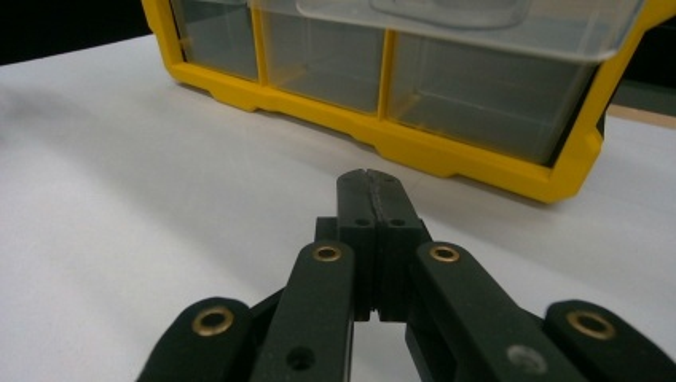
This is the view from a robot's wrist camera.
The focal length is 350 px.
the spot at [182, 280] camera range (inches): 7
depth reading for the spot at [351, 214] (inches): 3
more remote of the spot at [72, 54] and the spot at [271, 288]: spot at [72, 54]
